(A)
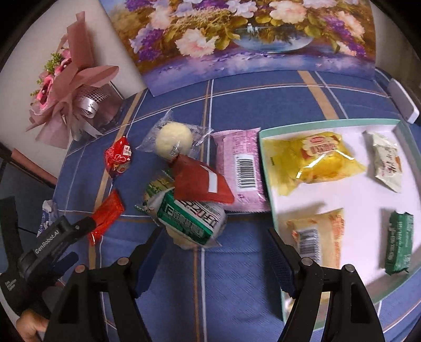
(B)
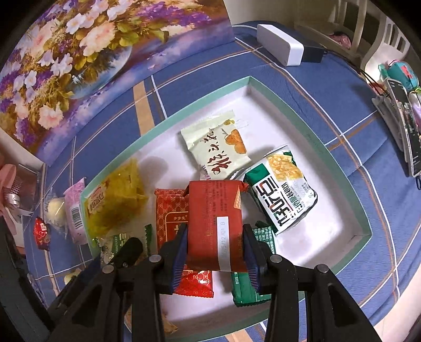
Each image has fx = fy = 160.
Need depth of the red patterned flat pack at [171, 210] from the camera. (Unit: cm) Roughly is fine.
~16 centimeters
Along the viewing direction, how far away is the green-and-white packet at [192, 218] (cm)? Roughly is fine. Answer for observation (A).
~14 centimeters
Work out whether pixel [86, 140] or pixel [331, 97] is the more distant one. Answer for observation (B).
pixel [86, 140]
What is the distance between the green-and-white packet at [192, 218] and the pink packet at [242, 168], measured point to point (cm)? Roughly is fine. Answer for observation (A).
~7 centimeters
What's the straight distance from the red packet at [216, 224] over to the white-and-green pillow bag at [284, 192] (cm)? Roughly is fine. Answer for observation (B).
~6 centimeters
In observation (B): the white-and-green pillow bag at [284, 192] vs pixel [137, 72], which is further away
pixel [137, 72]
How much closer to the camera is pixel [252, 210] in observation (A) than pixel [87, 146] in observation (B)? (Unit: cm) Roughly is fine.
8 centimeters
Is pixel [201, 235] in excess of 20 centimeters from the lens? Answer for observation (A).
no
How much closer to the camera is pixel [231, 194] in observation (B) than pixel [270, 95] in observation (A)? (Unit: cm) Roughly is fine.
12 centimeters
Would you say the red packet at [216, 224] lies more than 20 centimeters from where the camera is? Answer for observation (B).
no
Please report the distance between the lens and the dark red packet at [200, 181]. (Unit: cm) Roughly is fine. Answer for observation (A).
~15 centimeters
